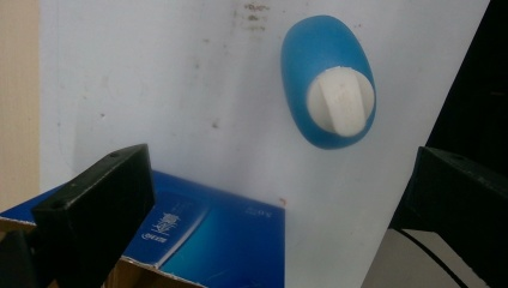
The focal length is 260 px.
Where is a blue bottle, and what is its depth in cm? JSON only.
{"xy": [327, 75], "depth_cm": 12.9}
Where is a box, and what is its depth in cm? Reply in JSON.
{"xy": [206, 243], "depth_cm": 25.0}
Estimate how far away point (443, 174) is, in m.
0.077
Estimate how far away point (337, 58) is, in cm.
14.1
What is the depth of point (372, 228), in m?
0.349
